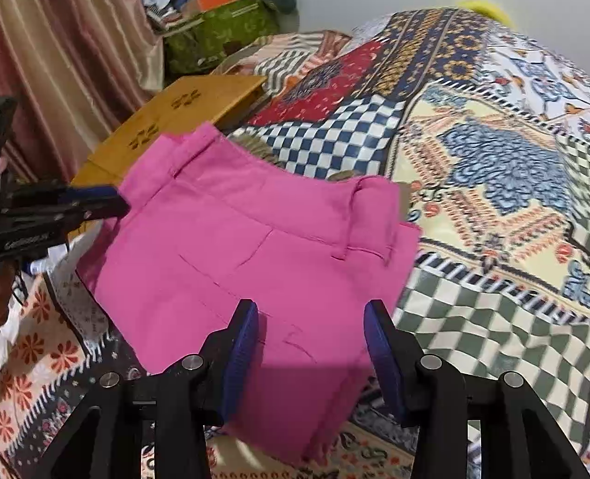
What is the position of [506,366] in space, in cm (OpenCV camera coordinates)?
(11.0, 6.7, 10.9)

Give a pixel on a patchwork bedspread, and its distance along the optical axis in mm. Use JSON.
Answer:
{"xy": [503, 172], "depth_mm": 176}

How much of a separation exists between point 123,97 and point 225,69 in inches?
33.78

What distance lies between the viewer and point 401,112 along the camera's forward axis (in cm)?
25.9

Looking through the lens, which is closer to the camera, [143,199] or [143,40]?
[143,199]

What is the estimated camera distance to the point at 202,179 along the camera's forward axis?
0.21m

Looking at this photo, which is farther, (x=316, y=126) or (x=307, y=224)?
(x=316, y=126)

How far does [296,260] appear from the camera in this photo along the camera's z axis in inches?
6.11

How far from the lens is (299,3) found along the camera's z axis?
1.07m

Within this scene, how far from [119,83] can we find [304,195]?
1.52 m

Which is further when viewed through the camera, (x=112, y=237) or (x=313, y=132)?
(x=313, y=132)

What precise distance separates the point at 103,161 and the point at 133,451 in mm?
650

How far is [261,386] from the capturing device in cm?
11.1

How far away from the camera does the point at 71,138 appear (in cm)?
101.5

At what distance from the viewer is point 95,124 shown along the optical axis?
1.09m

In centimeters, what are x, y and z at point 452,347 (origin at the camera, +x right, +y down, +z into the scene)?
(7.9, 5.5, 12.2)

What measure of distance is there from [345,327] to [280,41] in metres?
0.88

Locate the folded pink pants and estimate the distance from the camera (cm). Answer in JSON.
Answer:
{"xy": [252, 265], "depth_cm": 16.0}

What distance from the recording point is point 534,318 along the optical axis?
0.393 ft
